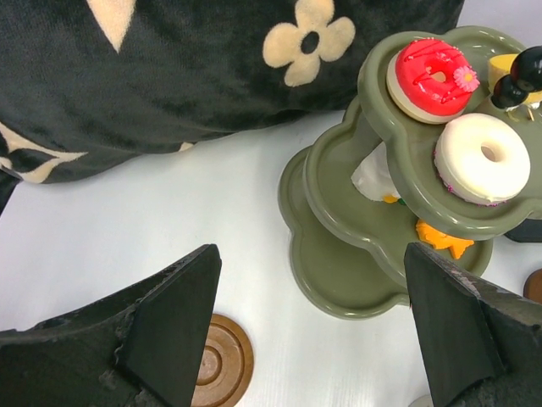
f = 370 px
> If y coordinates were measured upward from the bottom edge of the photo, which of the white donut at <481, 152> or the red donut at <431, 78> would have the smaller y?
1: the white donut
2: the red donut
1
> To move the red donut at <431, 78> farther from the middle of the picture, which way would it have to go, left or right?
1: left
2: right
2
> Stitching this image onto the left end of a panorama, would the red donut at <431, 78> sit nearer the stitch line than the far edge?
1: yes
2: no
1
